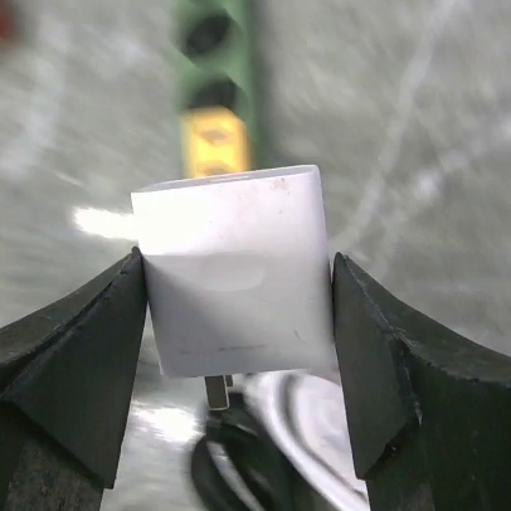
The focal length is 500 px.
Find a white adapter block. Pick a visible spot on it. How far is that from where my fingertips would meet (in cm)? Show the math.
Where the fingertips would meet: at (238, 267), depth ≈ 14.9 cm
White adapter block: at (234, 246), depth ≈ 13.2 cm
Ahead = object depth - fingertip depth = 13.2 - 14.9 = -1.7 cm
Right of the fingertips ≈ 0.0 cm
Down from the fingertips ≈ -0.8 cm
Total distance = sqrt(ahead^2 + right^2 + down^2) = sqrt((-1.7)^2 + 0.0^2 + (-0.8)^2) = 1.9 cm
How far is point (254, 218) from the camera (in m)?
0.13
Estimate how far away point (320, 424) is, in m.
0.23
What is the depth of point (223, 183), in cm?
13.0
